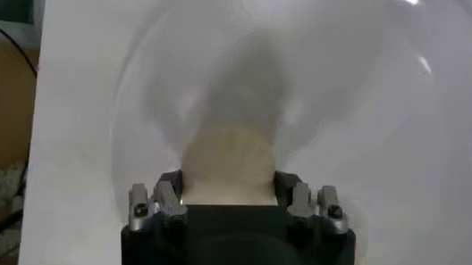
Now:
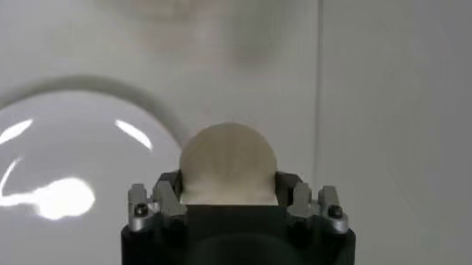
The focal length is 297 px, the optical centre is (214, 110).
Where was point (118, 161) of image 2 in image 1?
[367, 90]
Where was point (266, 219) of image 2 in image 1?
on the gripper
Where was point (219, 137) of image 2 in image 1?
moved
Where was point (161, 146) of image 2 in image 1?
[448, 71]
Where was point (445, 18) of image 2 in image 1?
out of view
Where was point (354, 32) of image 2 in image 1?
out of view
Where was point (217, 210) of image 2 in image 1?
on the gripper
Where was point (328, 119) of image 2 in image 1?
out of view
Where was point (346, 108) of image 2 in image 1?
out of view
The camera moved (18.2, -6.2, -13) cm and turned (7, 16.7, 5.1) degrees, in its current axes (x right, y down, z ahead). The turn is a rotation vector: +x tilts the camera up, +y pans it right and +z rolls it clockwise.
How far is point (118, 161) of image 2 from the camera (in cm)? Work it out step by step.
In image 1: (367, 90)
Lens distortion: small
Without the rotation = (367, 90) rotated by (-7, -16.7, -5.1) degrees = (269, 118)
Disparity in x = 269 - 118 = 151 px
Pixels from centre = 269 - 214 = 55 px
Depth = (focal length × move right - pixels from centre × move ahead) / disparity = (297 × 18.2 - 55 × (-13)) / 151 = (5405.4 - (-715)) / 151 = 6120.4 / 151 = 40.5 cm
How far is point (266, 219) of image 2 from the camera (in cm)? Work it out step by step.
In image 1: it moves with the camera, so can't triangulate
Depth ≈ 15.7 cm
